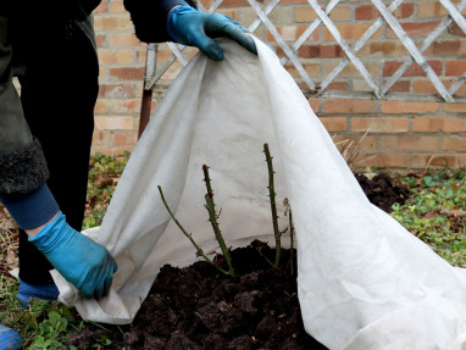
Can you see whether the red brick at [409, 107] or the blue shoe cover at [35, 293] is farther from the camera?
The red brick

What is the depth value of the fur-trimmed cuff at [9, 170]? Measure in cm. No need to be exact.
About 167 centimeters

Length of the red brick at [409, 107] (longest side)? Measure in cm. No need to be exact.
About 20 centimeters

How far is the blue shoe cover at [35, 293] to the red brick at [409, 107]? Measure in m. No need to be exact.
About 1.65 meters

